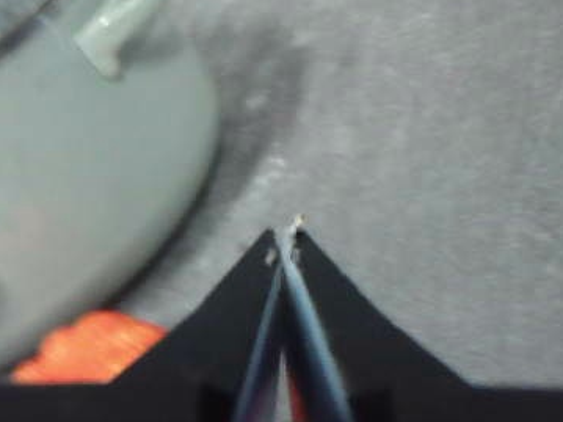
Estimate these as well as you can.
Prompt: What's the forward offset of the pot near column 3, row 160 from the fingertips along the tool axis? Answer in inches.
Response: ~5.8 inches

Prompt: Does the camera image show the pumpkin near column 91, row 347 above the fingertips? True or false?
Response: false

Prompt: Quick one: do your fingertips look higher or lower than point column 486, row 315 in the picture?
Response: higher

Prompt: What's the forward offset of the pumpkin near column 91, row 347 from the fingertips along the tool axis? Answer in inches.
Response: ~3.6 inches

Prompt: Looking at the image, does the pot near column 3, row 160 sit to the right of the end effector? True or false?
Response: false

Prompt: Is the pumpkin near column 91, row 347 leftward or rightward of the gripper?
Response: left

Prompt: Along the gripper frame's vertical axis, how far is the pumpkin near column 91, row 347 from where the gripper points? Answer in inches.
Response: down 3.9 inches

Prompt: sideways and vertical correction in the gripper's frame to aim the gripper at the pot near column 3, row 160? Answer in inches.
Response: left 4.5 inches / down 2.0 inches

